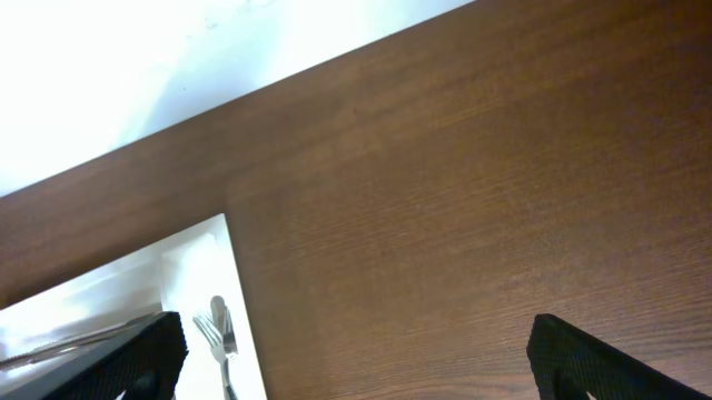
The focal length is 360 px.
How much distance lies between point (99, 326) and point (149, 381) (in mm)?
457

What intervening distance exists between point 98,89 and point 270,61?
0.205 meters

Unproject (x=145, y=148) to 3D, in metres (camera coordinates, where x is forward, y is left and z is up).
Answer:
(0.521, 0.302, 0.073)

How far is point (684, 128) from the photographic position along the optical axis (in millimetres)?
342

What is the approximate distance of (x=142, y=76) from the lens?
0.423m

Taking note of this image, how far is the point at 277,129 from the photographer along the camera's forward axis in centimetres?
46.7

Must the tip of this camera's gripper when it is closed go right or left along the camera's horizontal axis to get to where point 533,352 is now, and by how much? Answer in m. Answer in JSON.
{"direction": "right", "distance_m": 0.047}

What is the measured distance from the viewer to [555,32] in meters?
0.402

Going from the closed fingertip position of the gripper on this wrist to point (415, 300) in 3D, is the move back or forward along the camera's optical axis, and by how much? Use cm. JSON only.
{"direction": "forward", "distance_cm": 27.1}

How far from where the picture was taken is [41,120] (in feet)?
1.466

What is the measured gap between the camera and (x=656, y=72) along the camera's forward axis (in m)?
0.362

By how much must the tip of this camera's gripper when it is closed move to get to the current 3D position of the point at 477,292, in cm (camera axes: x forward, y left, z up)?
(25.7, -12.2, -5.7)

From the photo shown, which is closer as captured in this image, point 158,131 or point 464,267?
point 464,267

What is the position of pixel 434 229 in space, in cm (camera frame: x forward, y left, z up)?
(38.0, -8.6, -3.2)

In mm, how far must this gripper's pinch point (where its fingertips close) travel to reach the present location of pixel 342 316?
300

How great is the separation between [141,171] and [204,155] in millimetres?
104

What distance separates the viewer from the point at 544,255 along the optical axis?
34.5cm

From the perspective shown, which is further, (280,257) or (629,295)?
(280,257)

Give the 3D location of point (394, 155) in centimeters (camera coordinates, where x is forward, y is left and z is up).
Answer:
(41.4, -4.8, 5.0)

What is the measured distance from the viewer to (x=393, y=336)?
36.2 centimetres

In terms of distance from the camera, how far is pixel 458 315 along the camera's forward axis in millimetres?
351

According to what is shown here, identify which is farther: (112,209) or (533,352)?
(112,209)

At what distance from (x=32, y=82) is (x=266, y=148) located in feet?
0.849

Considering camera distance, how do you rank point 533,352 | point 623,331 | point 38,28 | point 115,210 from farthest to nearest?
1. point 115,210
2. point 38,28
3. point 623,331
4. point 533,352

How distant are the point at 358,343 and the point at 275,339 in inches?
3.71

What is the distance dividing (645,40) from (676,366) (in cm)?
31.6

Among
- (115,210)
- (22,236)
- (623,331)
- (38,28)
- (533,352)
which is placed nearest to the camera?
(533,352)
